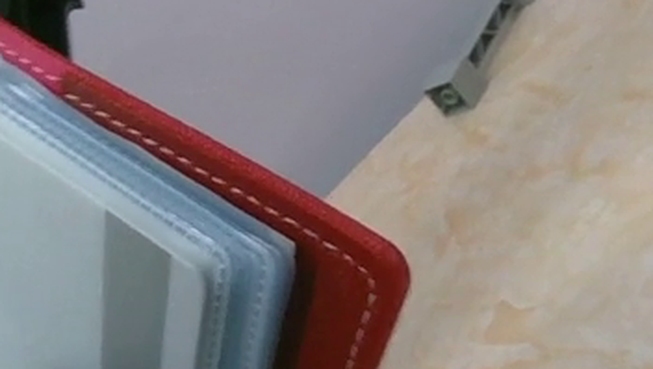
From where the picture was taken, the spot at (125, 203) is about eleven centimetres away.
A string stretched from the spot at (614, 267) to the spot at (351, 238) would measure thirty-five centimetres.
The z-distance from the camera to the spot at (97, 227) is eleven centimetres.
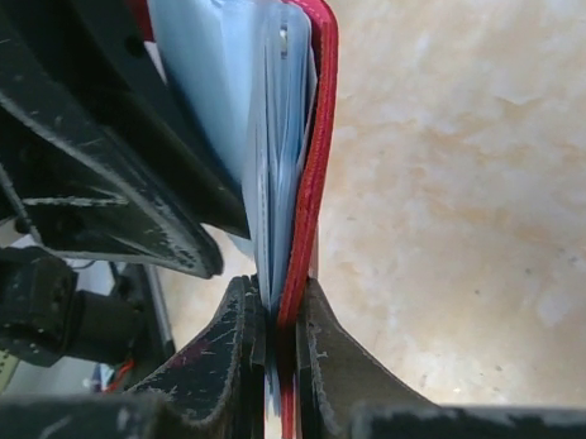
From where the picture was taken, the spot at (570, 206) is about twenty-three centimetres away.
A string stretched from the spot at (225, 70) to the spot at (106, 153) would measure five centimetres.
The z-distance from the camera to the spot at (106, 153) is seventeen centimetres.
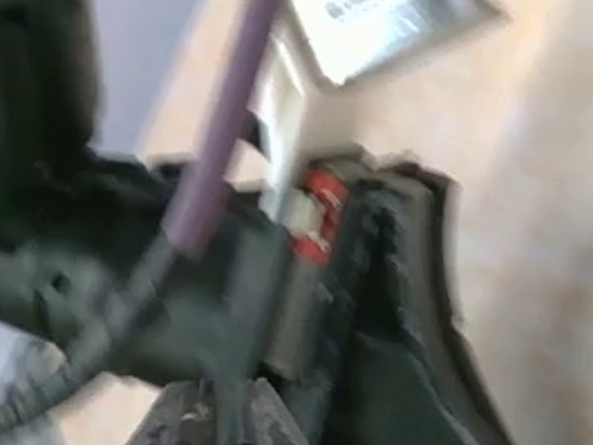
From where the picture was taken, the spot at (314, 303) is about twenty-three centimetres away.
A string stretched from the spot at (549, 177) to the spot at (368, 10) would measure thirteen centimetres.
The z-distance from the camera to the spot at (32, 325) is twenty-six centimetres.
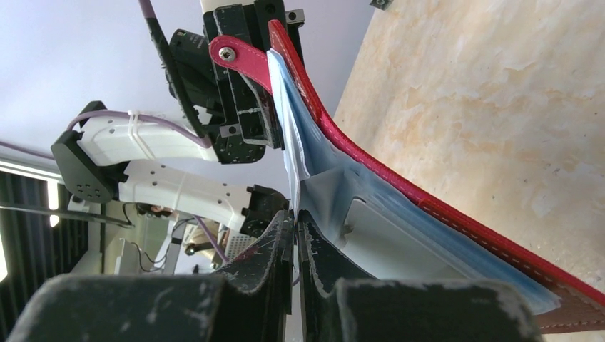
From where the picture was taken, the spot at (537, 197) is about eighteen centimetres away.
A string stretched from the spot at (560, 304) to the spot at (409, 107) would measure thirty-one centimetres.
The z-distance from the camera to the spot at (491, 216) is twenty-one centimetres.
